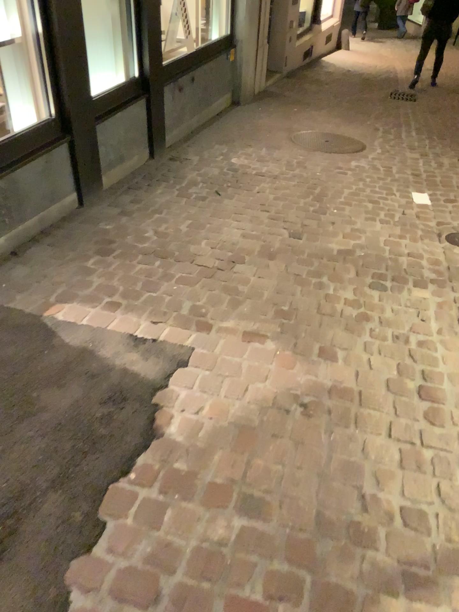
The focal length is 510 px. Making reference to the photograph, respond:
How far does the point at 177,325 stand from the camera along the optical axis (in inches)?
82.4

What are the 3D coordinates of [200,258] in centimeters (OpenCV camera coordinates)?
(-14, -21, 261)

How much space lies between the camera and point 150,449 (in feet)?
5.05

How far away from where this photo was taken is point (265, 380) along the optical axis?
1.85 meters

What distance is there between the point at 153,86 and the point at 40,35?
1.15m

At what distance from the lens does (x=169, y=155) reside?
403cm

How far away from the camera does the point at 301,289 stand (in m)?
2.42

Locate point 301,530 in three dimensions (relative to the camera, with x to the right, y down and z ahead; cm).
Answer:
(19, 61, 134)

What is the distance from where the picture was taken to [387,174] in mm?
4035

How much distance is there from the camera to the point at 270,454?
1559 mm

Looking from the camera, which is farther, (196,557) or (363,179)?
(363,179)

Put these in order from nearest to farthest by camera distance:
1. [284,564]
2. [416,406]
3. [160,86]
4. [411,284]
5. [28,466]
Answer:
[284,564], [28,466], [416,406], [411,284], [160,86]

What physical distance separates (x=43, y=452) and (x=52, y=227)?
1.60m

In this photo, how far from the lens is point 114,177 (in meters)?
3.44

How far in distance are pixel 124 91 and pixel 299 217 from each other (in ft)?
4.75

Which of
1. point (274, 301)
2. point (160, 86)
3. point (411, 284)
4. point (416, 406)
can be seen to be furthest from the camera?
point (160, 86)

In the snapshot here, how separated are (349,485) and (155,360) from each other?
81cm

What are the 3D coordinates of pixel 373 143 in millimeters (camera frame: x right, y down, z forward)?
(1364, -1473, 4773)

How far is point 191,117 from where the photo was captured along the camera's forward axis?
15.2ft

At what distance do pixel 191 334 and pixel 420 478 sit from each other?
98cm

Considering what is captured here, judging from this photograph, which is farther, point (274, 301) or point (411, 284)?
point (411, 284)

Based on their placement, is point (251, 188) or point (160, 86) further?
point (160, 86)

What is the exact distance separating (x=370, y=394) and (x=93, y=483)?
3.27 ft
